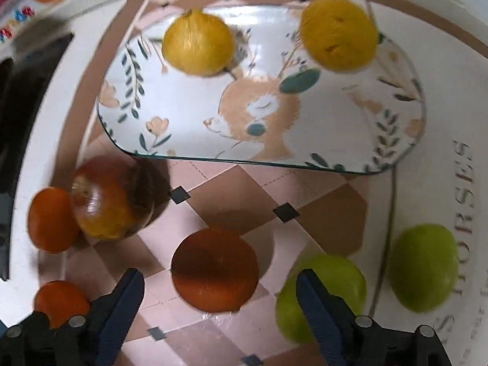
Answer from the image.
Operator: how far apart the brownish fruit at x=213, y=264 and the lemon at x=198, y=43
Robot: Looks like 14 cm.
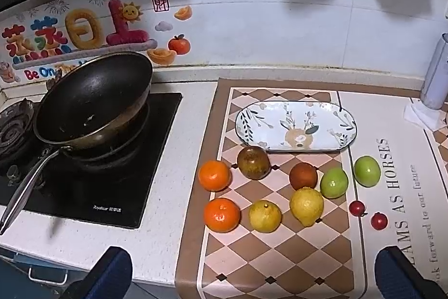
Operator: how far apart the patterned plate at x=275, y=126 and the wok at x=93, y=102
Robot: Looks like 46 cm.
